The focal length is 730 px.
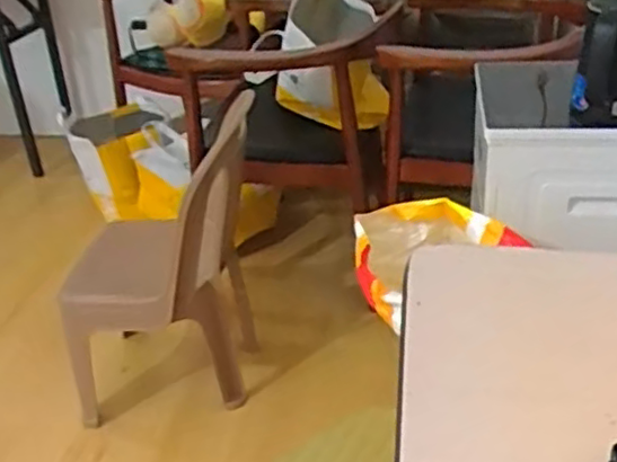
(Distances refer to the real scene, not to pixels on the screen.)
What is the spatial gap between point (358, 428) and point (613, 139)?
58.1cm

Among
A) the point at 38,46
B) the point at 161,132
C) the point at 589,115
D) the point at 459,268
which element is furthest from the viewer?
the point at 38,46

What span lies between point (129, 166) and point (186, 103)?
0.990 ft

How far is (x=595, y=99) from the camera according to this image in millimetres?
1093

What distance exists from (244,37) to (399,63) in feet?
2.620

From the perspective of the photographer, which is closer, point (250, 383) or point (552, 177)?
point (552, 177)

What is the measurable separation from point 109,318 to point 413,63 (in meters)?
0.842

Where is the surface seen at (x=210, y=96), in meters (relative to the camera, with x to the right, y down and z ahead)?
(-0.324, -0.446, 2.441)

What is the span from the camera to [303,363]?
1.747 meters

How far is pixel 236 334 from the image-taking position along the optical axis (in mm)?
1869

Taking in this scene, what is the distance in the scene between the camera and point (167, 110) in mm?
2477

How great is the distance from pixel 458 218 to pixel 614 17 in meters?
0.368

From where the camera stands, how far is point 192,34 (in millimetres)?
2362

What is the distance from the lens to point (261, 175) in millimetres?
1773

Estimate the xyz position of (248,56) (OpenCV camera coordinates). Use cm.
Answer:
(-13.2, -38.7, 163.3)

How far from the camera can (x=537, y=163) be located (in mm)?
1121

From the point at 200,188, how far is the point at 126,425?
2.082 ft

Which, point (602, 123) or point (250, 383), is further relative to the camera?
point (250, 383)

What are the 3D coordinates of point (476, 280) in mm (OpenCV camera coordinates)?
(160, 47, 689)

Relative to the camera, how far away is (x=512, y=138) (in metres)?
1.105

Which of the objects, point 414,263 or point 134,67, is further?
point 134,67

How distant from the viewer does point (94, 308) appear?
1.463 meters

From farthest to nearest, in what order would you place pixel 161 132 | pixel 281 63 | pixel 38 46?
pixel 38 46, pixel 161 132, pixel 281 63
